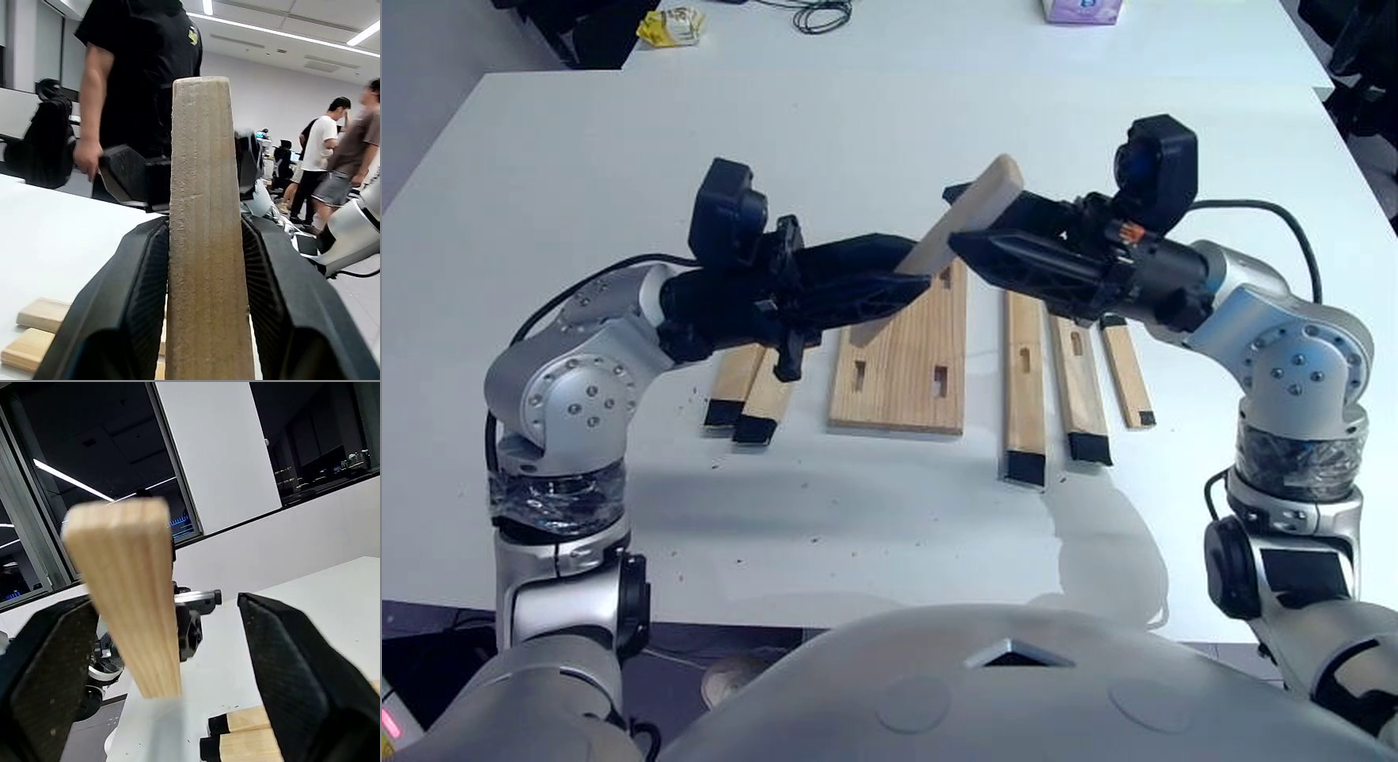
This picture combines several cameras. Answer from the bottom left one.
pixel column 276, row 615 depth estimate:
2.9 in
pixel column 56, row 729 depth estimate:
2.5 in
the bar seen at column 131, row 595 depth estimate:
3.3 in
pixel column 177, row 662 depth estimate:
4.8 in
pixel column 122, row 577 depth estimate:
3.0 in
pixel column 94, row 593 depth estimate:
3.2 in
